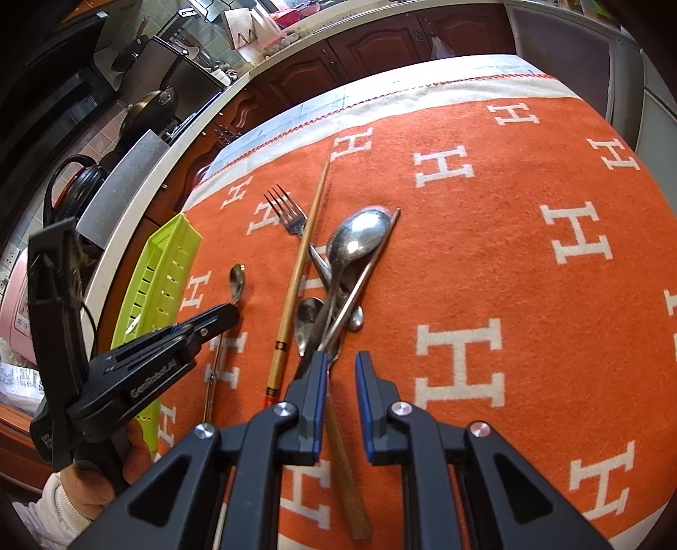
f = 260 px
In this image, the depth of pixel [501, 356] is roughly 10.6 centimetres.
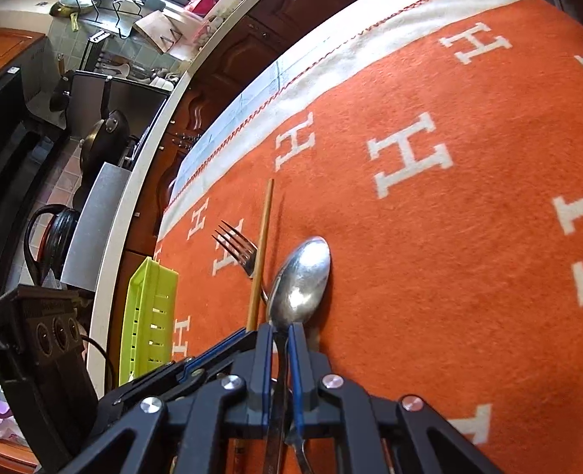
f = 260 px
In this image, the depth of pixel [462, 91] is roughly 11.0 centimetres.
